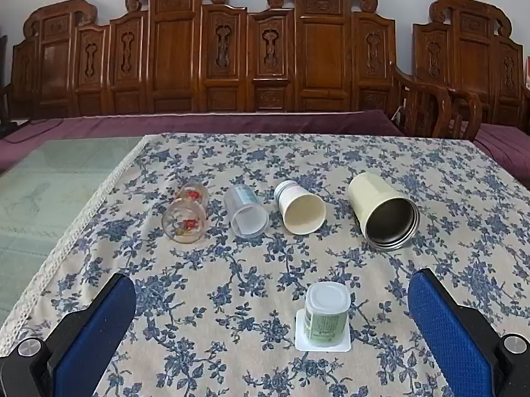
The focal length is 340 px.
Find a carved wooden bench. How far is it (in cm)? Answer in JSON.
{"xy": [218, 47], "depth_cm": 149.5}
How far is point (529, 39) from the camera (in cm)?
141.3
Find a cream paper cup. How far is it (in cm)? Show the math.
Position in the image: (300, 210)
Edges: (273, 195), (321, 225)
Span in pixels = √((321 − 273)² + (225 − 195)²) = 57 px
True span ≈ 9.2 cm
Distance from the camera = focal length × true span ÷ span in pixels = 340 × 9.2 ÷ 57 = 54.9 cm
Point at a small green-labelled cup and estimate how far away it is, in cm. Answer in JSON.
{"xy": [324, 317], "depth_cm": 32.0}
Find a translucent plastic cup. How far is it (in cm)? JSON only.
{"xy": [246, 213], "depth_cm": 52.4}
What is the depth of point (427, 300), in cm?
9.8
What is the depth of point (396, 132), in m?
1.304
